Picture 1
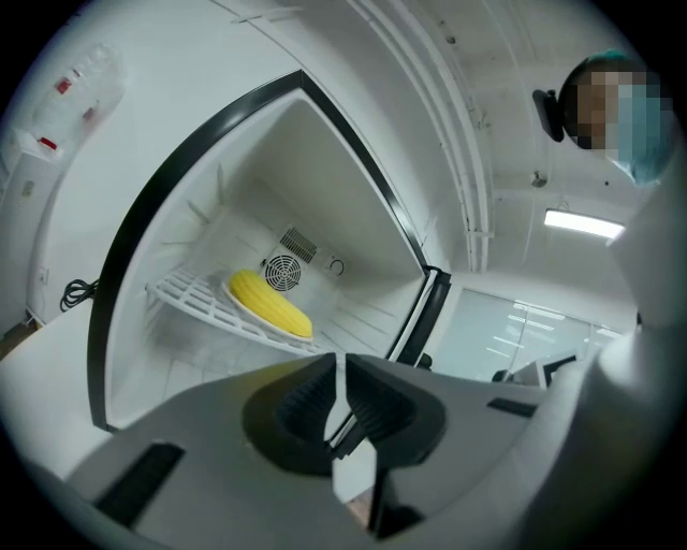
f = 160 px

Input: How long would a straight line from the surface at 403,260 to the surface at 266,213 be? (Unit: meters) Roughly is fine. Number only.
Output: 0.29
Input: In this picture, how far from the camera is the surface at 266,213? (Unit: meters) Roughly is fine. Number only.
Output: 0.30
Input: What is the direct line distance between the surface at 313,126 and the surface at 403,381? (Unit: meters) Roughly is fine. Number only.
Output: 0.23
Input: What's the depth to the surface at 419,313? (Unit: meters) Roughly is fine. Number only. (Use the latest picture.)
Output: 0.31
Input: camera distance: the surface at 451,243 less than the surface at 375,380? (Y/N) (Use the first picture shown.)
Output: N
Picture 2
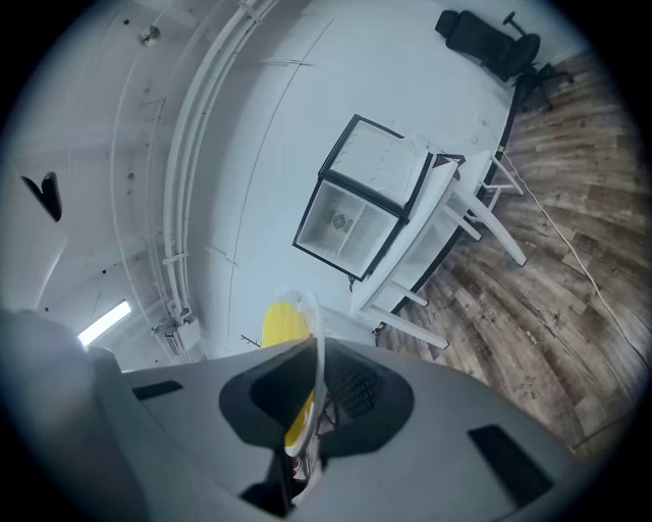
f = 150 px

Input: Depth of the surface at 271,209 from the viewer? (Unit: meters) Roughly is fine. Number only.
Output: 1.55
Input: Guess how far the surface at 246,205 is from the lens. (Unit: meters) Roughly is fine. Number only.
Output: 1.60
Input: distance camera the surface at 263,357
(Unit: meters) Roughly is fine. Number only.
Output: 0.07
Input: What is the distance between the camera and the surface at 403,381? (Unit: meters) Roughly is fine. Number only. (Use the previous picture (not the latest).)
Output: 0.06
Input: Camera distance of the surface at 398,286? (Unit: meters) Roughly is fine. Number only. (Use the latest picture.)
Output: 1.24
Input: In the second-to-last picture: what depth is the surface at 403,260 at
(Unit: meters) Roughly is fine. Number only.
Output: 0.31
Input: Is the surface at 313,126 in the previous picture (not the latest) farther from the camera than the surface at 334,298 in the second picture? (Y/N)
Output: N
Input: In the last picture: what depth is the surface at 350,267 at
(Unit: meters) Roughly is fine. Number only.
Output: 0.90
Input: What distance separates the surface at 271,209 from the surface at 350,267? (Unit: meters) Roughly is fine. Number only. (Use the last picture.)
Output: 1.12
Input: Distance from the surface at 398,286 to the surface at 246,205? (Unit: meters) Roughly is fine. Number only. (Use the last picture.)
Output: 1.78
